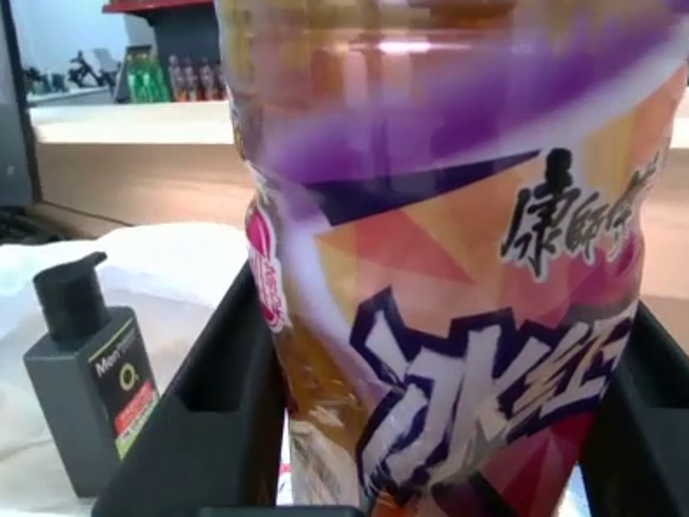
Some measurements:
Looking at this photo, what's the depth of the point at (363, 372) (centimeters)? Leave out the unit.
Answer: 7.3
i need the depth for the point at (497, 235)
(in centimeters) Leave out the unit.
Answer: 6.1
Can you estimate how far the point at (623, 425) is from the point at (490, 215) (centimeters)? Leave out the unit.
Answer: 4.1
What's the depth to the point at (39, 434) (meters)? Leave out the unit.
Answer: 0.399
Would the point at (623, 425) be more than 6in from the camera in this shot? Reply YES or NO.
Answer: NO
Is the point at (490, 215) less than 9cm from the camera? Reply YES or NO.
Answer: YES
